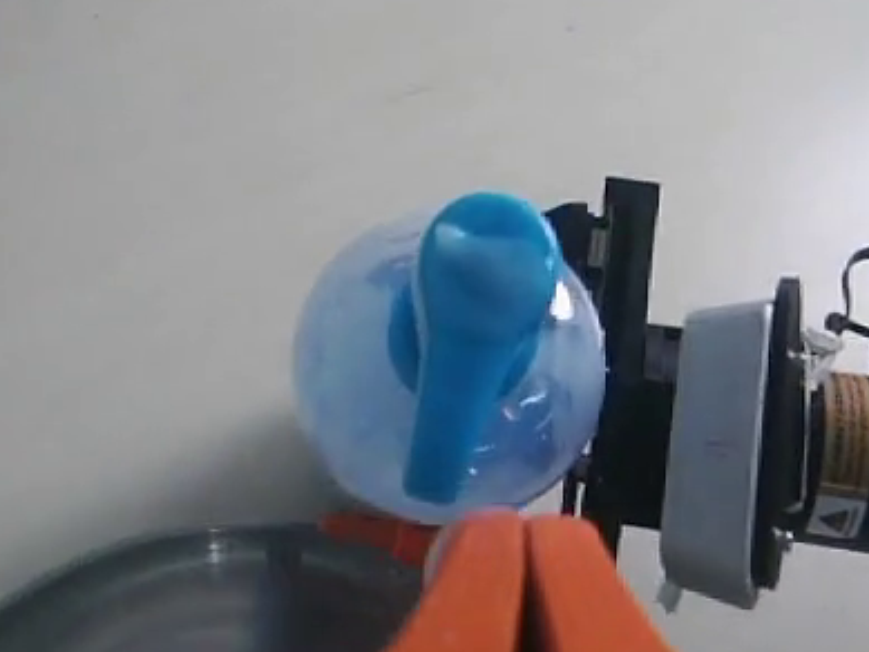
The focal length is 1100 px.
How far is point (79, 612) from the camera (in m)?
0.396
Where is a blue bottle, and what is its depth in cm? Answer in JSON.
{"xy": [450, 365], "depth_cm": 21.2}
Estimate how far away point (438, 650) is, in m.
0.087
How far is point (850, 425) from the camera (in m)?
0.330
